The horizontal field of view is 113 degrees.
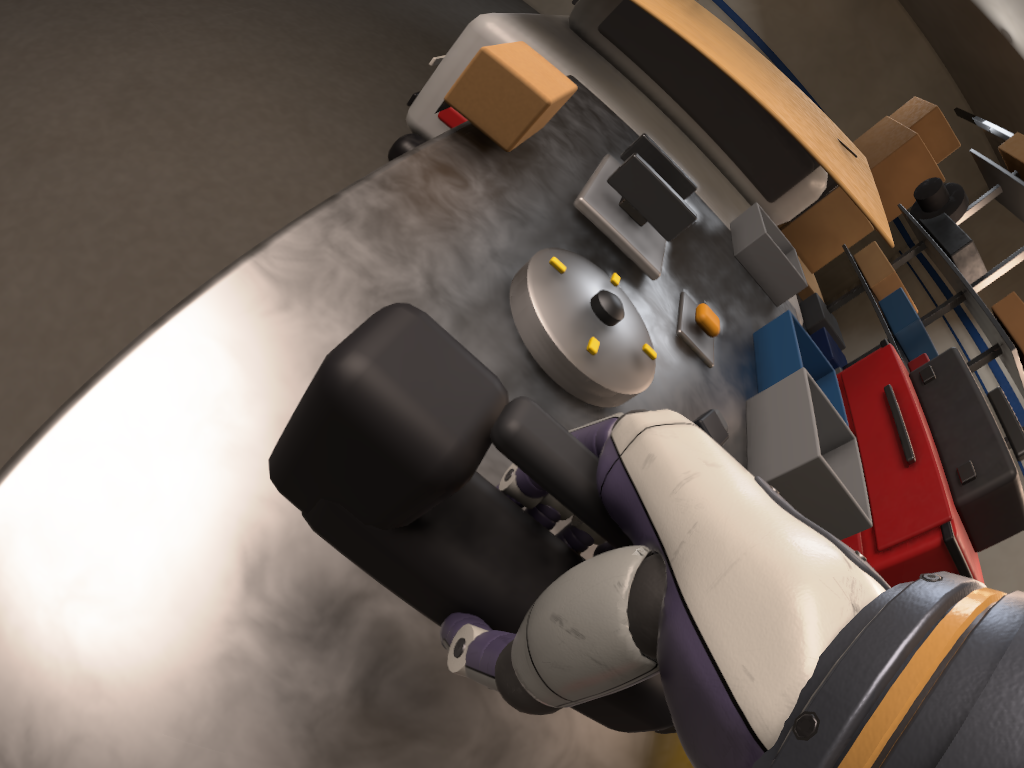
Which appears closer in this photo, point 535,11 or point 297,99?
point 297,99

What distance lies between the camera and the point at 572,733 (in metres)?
0.30

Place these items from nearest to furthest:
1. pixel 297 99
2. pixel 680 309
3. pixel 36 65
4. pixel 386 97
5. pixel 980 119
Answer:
pixel 680 309, pixel 36 65, pixel 297 99, pixel 386 97, pixel 980 119

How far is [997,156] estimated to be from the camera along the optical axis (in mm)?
4203

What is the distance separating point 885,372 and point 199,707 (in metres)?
1.80

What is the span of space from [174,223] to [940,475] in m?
2.17

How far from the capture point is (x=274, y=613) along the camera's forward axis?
0.24 m

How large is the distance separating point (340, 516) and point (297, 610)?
0.14 meters

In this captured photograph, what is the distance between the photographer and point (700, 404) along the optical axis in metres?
0.64

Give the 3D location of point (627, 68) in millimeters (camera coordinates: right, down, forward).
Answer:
(503, -1375, 1932)

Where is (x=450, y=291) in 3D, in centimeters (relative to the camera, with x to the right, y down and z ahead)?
(-5.4, -8.2, 45.0)

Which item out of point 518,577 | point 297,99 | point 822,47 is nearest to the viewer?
point 518,577

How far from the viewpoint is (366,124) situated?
1.97m

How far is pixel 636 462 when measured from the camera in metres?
0.12

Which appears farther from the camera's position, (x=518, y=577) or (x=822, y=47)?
(x=822, y=47)

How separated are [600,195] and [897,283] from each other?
285.2cm

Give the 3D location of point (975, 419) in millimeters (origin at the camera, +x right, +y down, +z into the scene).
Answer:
(1346, 103, 1077)

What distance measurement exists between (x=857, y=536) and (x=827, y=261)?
346.7cm

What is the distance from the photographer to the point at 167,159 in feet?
4.17

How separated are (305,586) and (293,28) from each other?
279.5 centimetres

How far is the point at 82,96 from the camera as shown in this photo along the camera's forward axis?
1.13 metres

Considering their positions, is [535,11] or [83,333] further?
[535,11]

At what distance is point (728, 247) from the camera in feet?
3.72
